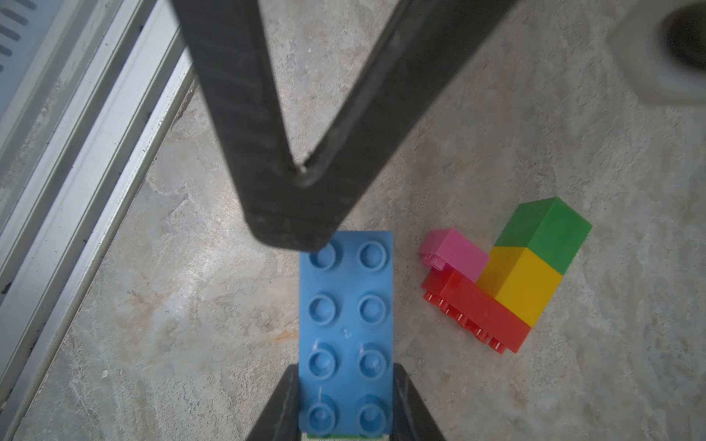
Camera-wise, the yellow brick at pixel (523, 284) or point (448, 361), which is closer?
The yellow brick at pixel (523, 284).

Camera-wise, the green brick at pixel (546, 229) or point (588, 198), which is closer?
The green brick at pixel (546, 229).

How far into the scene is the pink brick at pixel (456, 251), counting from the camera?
16.4cm.

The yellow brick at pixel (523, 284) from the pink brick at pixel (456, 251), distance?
4.9cm.

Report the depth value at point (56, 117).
17.0cm.

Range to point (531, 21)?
20.9cm.

